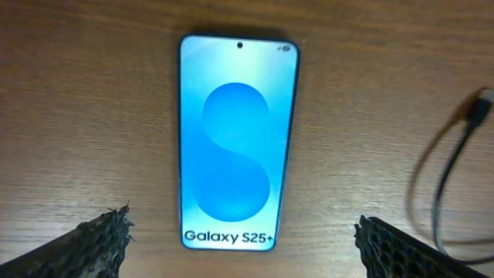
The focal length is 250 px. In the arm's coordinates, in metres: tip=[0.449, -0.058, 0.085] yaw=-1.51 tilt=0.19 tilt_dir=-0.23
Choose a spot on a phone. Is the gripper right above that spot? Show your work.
Phone: pixel (239, 70)
Spot straight below the gripper: (240, 156)
Error right in the picture ≈ -0.001 m
Error up in the picture ≈ 0.057 m
Picture right, in the arm's axes = (cos(yaw), sin(yaw)) = (cos(-1.51), sin(-1.51)) = (0.061, -0.998)
Picture up, in the arm's axes = (-sin(yaw), cos(yaw)) = (0.998, 0.061)
Move = error right × picture right + error up × picture up = -0.001 × (0.061, -0.998) + 0.057 × (0.998, 0.061) = (0.057, 0.004) m
Target = tip + move = (0.449, -0.058) + (0.057, 0.004) = (0.506, -0.054) m
Distance to move = √(0.057² + 0.004²) = 0.057 m
Lined up (within 0.02 m)? 0.057 ≥ 0.02, so no
